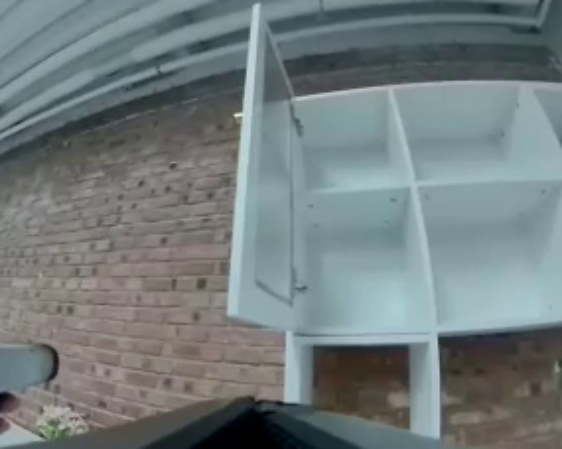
Query: Kindly provide the distance between the point at column 275, row 392 and the point at column 359, row 10. Measure in mm.
Result: 1555 millimetres
Query: Kindly provide the distance between the point at column 121, row 231 and the point at column 103, row 381. Measure in mm.
Result: 637 millimetres
Query: Kindly provide the distance between the point at column 12, row 335 and the point at column 56, row 383. Measure in mm.
Result: 450 millimetres
